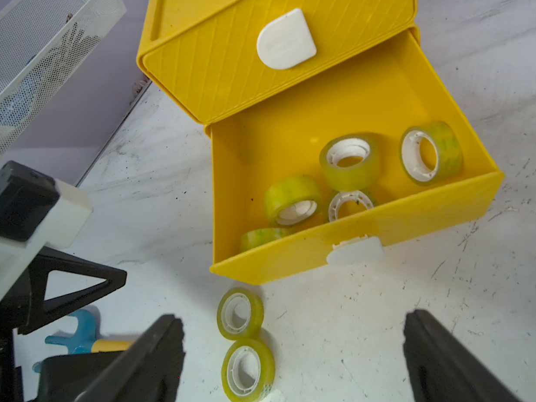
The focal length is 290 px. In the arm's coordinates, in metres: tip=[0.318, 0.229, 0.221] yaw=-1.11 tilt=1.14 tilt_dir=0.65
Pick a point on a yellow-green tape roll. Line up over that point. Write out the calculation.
Yellow-green tape roll: at (248, 373)
Going straight down, the gripper lands at: (382, 368)
Offset right in the image ≈ -0.129 m
Offset up in the image ≈ -0.003 m
Image right, in the arm's axes = (cos(yaw), sin(yaw)) = (cos(-1.11), sin(-1.11)) = (0.445, -0.896)
Image up, in the arm's axes = (-sin(yaw), cos(yaw)) = (0.896, 0.445)
Move = offset right · image right + offset up · image up = -0.129 · (0.445, -0.896) + (-0.003) · (0.896, 0.445) = (-0.060, 0.114) m
New position = tip + move = (0.318, 0.229) + (-0.060, 0.114) = (0.258, 0.343) m
Distance to move = √((-0.060)² + 0.114²) = 0.129 m
Already lined up (within 0.02 m)? 0.129 ≥ 0.02, so no
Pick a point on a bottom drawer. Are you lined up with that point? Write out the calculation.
Bottom drawer: at (380, 93)
Going straight down, the gripper lands at: (382, 368)
Offset right in the image ≈ 0.047 m
Offset up in the image ≈ 0.200 m
Image right, in the arm's axes = (cos(yaw), sin(yaw)) = (cos(-1.11), sin(-1.11)) = (0.445, -0.896)
Image up, in the arm's axes = (-sin(yaw), cos(yaw)) = (0.896, 0.445)
Move = offset right · image right + offset up · image up = 0.047 · (0.445, -0.896) + 0.200 · (0.896, 0.445) = (0.200, 0.047) m
New position = tip + move = (0.318, 0.229) + (0.200, 0.047) = (0.518, 0.276) m
Distance to move = √(0.200² + 0.047²) = 0.205 m
Lined up (within 0.02 m)? 0.205 ≥ 0.02, so no
